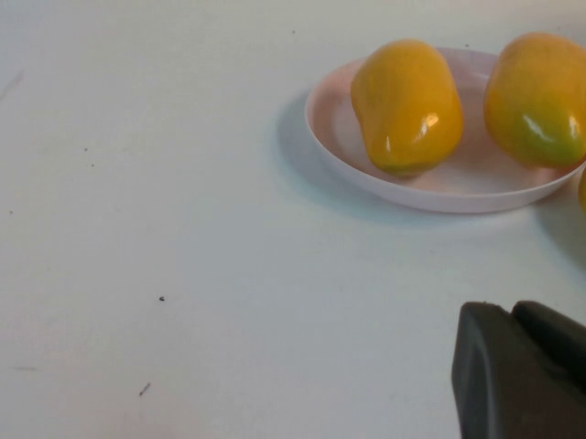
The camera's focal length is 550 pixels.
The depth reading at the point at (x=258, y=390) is 9.6 inches.
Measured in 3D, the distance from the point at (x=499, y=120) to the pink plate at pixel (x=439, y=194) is 2.3 inches.
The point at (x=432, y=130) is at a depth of 12.0 inches.
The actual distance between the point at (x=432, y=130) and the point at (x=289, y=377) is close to 6.1 inches.
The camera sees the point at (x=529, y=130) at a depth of 12.0 inches.
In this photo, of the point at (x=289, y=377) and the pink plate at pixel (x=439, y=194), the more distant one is the pink plate at pixel (x=439, y=194).
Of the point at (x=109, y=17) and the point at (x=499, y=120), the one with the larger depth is the point at (x=109, y=17).
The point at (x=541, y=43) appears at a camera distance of 12.9 inches.
